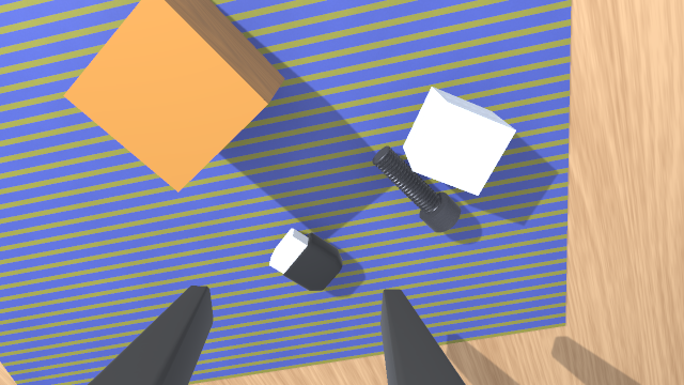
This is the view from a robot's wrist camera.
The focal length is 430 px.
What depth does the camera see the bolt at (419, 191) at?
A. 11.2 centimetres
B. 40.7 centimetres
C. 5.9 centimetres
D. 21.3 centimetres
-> D.
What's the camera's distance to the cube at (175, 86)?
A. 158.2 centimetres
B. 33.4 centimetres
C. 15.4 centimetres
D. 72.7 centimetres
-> C.
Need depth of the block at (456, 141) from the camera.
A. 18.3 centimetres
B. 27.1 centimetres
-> A.
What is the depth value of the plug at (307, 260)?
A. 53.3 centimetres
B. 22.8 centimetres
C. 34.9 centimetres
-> B.
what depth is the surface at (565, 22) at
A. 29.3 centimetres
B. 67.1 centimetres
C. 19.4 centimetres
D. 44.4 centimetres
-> C.
